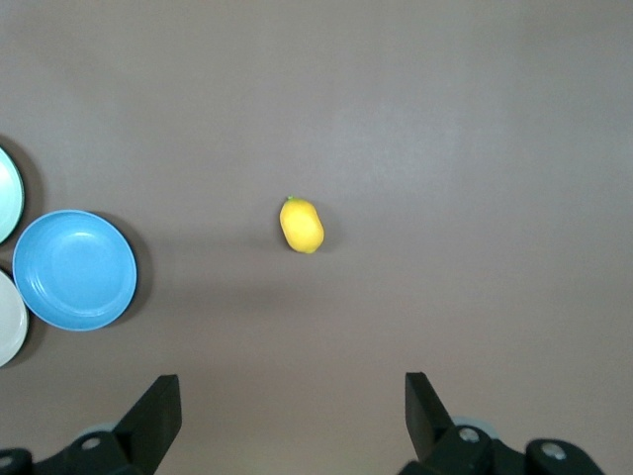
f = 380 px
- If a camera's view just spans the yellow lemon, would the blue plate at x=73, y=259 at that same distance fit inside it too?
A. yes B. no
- B
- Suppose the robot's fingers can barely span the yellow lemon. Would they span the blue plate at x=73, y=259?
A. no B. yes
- A
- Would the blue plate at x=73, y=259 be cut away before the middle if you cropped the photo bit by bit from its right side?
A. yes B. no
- B
